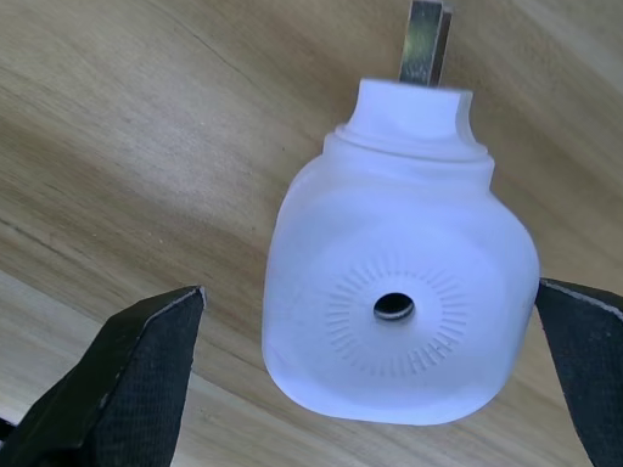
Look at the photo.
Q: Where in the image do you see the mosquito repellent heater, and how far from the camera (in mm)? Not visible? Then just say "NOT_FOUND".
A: (x=399, y=304), 92 mm
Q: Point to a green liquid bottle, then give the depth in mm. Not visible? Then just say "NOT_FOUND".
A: NOT_FOUND
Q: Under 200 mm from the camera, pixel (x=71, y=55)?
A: Yes
